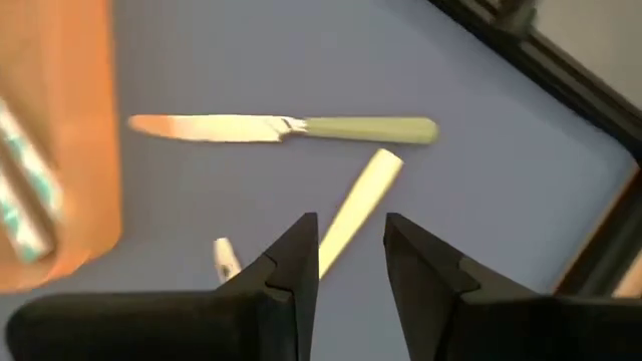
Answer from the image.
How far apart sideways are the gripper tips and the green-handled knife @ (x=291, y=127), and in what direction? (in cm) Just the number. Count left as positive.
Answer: 3.1
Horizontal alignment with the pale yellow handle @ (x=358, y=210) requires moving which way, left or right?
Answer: right
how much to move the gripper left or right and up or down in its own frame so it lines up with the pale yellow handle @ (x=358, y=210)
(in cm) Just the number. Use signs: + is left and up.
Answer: (-1.7, -4.4)
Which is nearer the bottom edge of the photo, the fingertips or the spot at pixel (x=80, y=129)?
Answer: The fingertips.
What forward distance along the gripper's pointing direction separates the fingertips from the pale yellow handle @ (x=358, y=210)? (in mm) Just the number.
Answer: 109
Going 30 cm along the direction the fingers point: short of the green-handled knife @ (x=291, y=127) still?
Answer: No.
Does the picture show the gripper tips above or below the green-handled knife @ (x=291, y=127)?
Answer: Below.
